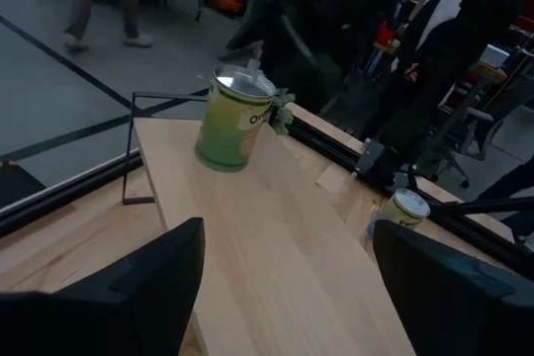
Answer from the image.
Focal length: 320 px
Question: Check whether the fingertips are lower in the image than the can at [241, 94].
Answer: Yes.

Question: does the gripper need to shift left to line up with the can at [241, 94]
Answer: Yes.

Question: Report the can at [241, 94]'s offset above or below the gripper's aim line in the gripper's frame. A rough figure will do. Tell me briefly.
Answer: I'd say 3 centimeters up.

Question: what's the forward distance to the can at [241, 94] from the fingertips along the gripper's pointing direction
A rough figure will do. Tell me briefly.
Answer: Close to 22 centimeters.

